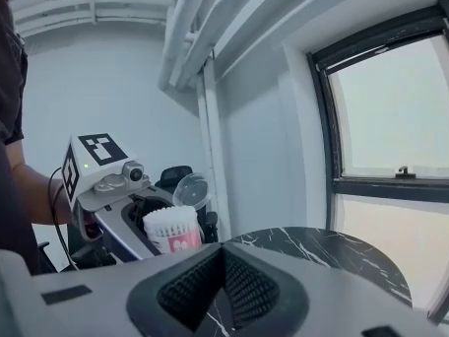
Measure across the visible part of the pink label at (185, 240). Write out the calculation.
True size ≈ 2.8 cm
Endpoints: (168, 245), (199, 237)
Apparent size = √((199 − 168)² + (245 − 237)²) = 32 px
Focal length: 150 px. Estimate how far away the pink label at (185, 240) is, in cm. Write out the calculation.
Distance from the camera = focal length × true size ÷ apparent size = 150 × 2.8 ÷ 32 = 13.1 cm
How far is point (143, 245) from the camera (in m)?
0.12
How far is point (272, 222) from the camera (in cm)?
98.9
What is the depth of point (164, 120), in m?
1.40
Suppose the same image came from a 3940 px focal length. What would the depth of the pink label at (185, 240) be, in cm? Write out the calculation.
Distance from the camera = focal length × true size ÷ apparent size = 3940 × 2.8 ÷ 32 = 344.8 cm
